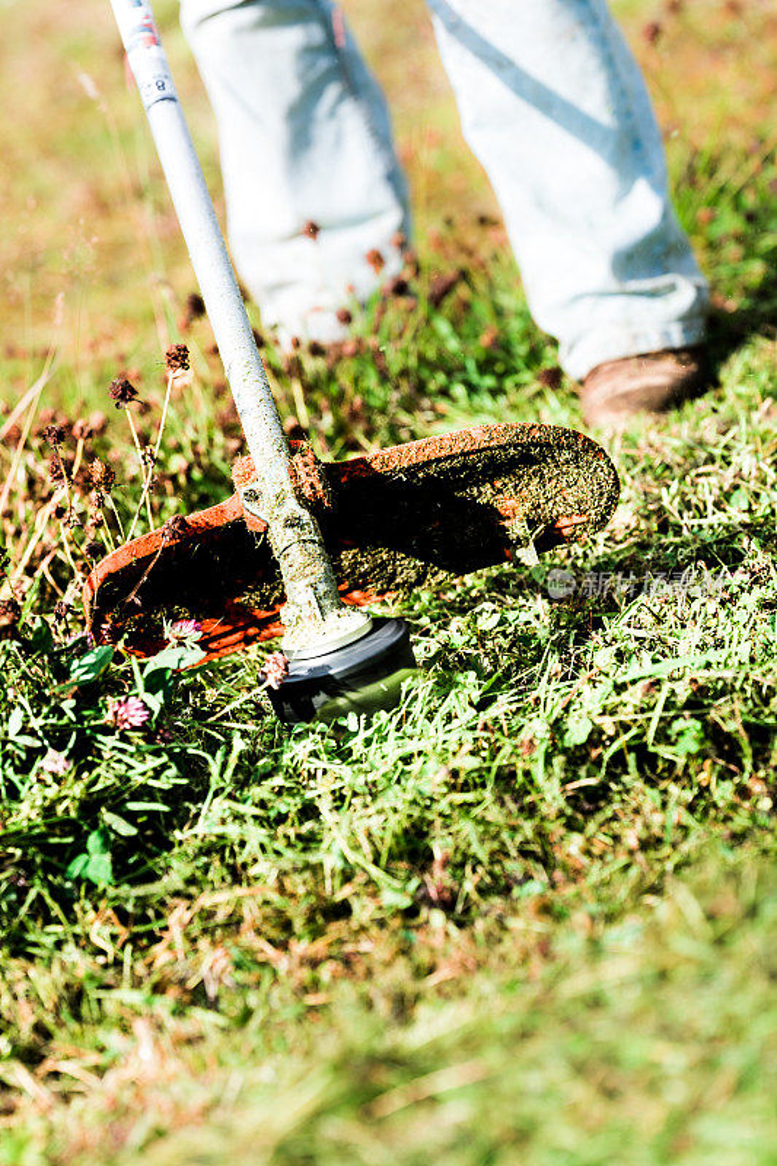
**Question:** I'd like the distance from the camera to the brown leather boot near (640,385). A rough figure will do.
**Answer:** The brown leather boot near (640,385) sits about 1.3 m away.

